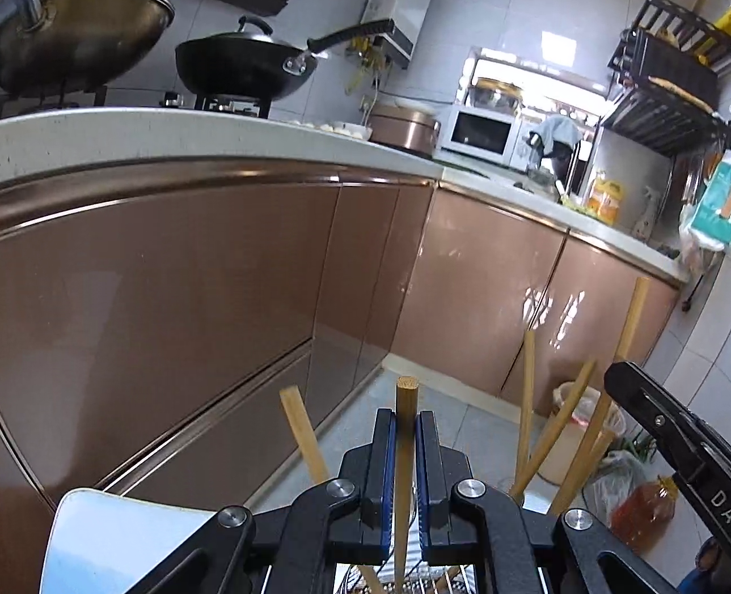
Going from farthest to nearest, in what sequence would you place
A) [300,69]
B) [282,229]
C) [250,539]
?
[300,69] → [282,229] → [250,539]

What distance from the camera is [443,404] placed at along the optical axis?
1.224 metres

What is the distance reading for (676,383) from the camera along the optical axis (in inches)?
27.69

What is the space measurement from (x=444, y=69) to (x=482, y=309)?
1.186m

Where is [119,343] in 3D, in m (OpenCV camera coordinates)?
(-0.253, 0.040, 0.290)

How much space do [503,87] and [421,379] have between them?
1.376m

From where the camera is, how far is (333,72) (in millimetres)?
1205

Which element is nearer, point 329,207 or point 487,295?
point 329,207

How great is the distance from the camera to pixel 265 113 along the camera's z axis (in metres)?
0.647

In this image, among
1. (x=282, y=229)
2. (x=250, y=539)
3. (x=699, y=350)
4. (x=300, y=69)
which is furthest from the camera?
(x=699, y=350)

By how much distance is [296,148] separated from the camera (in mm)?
424

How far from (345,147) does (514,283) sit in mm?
755

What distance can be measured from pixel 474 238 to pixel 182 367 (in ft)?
3.062

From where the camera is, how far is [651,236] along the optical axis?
1.118m

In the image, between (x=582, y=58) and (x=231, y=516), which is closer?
(x=231, y=516)

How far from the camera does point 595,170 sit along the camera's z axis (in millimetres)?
1243

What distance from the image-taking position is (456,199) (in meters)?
1.063

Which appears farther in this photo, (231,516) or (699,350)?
(699,350)

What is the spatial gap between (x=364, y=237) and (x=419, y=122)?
84.2cm

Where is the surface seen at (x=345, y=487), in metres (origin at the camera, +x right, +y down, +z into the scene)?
(-0.006, 0.046, 0.077)

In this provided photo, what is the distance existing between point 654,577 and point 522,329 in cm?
113.7

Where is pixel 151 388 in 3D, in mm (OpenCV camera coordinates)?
(-255, 99, 345)

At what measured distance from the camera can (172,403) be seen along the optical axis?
38.4cm
